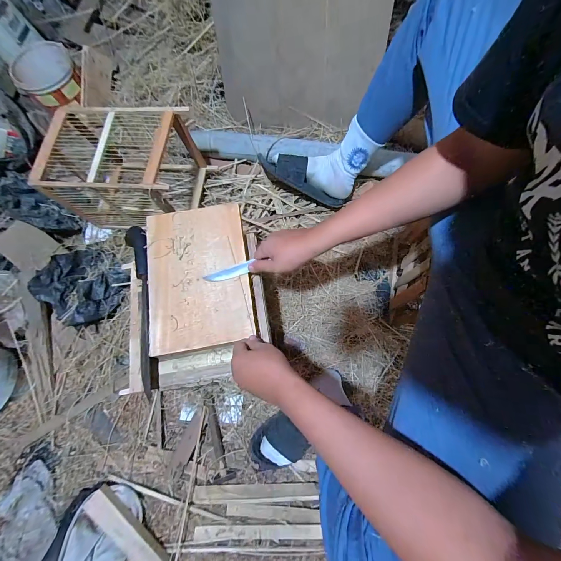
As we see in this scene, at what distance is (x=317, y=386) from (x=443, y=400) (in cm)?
34.8

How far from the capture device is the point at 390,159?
83.7cm

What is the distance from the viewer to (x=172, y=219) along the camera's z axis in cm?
56.5

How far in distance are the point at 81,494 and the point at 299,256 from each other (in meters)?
0.75

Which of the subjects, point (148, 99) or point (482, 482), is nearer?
point (482, 482)

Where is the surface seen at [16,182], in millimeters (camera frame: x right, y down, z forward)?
(-760, -282, 787)

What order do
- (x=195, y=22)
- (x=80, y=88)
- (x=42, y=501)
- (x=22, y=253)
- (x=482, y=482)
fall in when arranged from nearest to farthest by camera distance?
(x=482, y=482) < (x=42, y=501) < (x=22, y=253) < (x=80, y=88) < (x=195, y=22)

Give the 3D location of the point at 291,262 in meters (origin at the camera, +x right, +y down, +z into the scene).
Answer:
(0.019, -0.032, 0.478)

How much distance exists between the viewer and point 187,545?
635 millimetres

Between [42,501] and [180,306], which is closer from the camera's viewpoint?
[180,306]

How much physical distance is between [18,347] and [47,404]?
0.18 m

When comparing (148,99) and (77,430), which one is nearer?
(77,430)

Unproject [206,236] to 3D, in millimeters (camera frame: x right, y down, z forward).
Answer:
(-150, -89, 554)

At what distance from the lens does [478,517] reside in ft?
0.68

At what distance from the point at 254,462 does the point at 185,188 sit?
802 millimetres

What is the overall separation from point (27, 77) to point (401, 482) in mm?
1292

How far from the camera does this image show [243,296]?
20.31 inches

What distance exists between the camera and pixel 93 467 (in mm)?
660

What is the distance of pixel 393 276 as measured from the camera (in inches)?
32.30

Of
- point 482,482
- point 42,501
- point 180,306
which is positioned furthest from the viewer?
point 42,501

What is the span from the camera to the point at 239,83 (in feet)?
2.72

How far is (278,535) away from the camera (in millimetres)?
646

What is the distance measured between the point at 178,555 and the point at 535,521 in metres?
0.73
